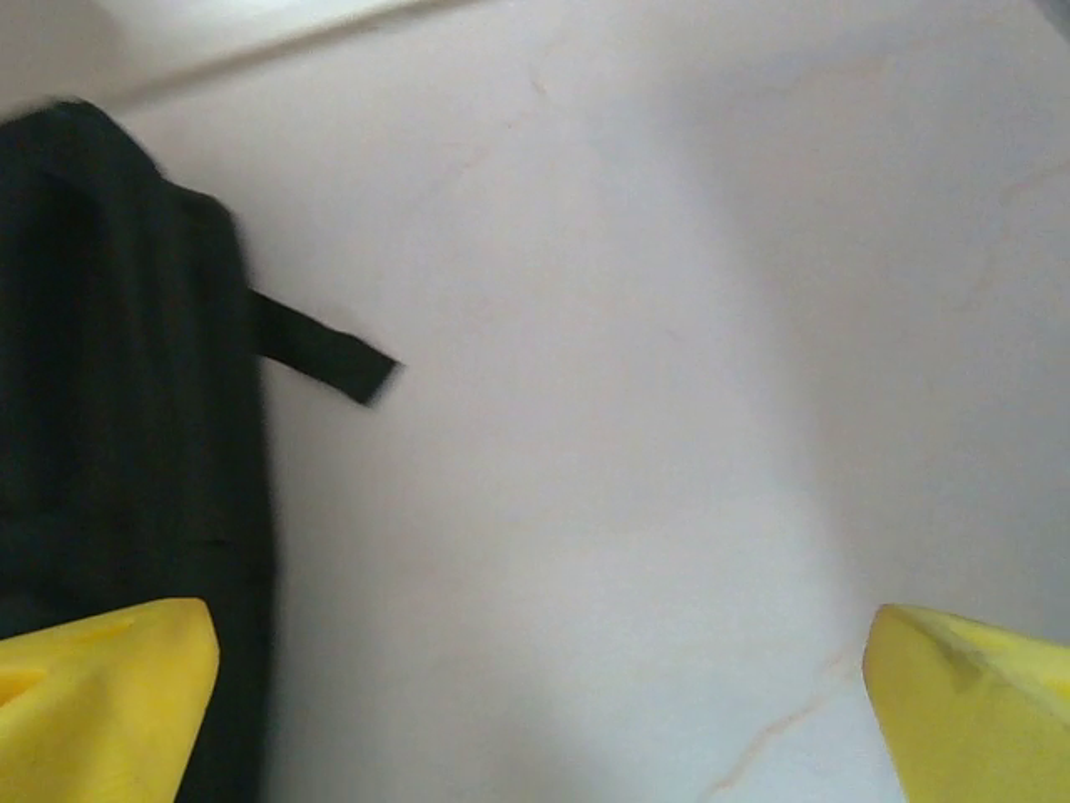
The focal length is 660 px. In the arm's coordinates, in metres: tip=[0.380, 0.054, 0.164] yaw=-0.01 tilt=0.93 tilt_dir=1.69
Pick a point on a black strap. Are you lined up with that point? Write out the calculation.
Black strap: pixel (321, 352)
Where the gripper would land if it went straight down: (607, 686)
Error right in the picture ≈ -0.122 m
Error up in the picture ≈ 0.139 m
Picture right, in the arm's axes = (cos(yaw), sin(yaw)) = (cos(-0.01), sin(-0.01)) = (1.000, -0.010)
Picture up, in the arm's axes = (-sin(yaw), cos(yaw)) = (0.010, 1.000)
Move = error right · picture right + error up · picture up = -0.122 · (1.000, -0.010) + 0.139 · (0.010, 1.000) = (-0.121, 0.140) m
Goal = tip + move = (0.380, 0.054) + (-0.121, 0.140) = (0.259, 0.194) m
Length of the move = √((-0.121)² + 0.140²) = 0.185 m
Lined up (within 0.02 m)? 0.185 ≥ 0.02, so no
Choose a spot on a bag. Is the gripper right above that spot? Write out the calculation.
Bag: pixel (136, 501)
Where the gripper would land if it went straight down: (607, 686)
Error right in the picture ≈ -0.155 m
Error up in the picture ≈ 0.054 m
Picture right, in the arm's axes = (cos(yaw), sin(yaw)) = (cos(-0.01), sin(-0.01)) = (1.000, -0.010)
Picture up, in the arm's axes = (-sin(yaw), cos(yaw)) = (0.010, 1.000)
Move = error right · picture right + error up · picture up = -0.155 · (1.000, -0.010) + 0.054 · (0.010, 1.000) = (-0.154, 0.056) m
Goal = tip + move = (0.380, 0.054) + (-0.154, 0.056) = (0.226, 0.110) m
Length of the move = √((-0.154)² + 0.056²) = 0.164 m
Lined up (within 0.02 m)? 0.164 ≥ 0.02, so no
